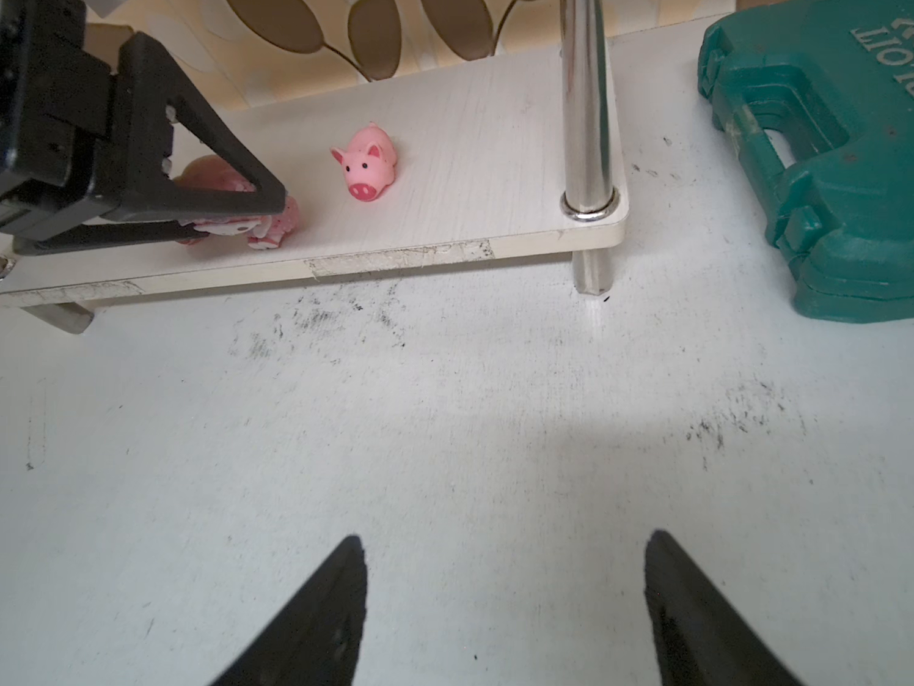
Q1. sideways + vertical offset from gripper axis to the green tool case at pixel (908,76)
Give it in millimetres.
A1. Right: 228mm, up: 102mm

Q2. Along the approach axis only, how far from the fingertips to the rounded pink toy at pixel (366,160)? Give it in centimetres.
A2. Around 21.0cm

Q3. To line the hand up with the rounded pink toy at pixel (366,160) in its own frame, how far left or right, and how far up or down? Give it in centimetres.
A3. Left: 8.3cm, up: 6.0cm

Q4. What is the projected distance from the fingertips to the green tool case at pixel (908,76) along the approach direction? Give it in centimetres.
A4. Around 20.1cm

